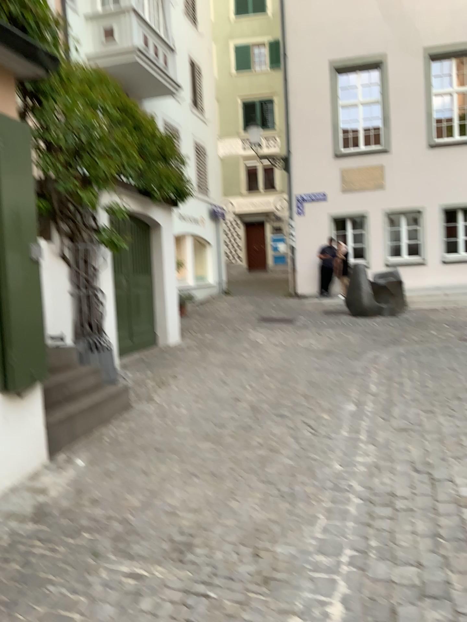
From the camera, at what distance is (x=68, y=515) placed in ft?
9.54

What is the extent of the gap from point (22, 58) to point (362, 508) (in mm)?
3354

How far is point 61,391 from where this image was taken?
4.27 m

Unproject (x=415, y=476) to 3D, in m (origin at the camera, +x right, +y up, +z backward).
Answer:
(1.16, -1.07, -3.34)

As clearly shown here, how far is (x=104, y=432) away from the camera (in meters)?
4.12

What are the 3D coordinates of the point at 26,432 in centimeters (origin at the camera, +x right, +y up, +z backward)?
(-137, -81, -343)

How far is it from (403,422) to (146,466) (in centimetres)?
218

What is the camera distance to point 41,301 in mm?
3594

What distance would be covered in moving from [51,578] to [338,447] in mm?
2248

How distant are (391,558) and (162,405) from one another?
2.77 m

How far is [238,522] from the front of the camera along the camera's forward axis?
9.36ft

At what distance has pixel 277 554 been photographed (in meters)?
2.57

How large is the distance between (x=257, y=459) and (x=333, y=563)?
4.16 ft

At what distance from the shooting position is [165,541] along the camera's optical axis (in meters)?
2.65

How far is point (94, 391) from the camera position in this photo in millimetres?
4500

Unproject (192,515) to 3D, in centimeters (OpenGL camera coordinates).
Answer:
(-24, -115, -291)

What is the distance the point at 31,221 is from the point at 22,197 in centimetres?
16

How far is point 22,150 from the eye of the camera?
320 centimetres
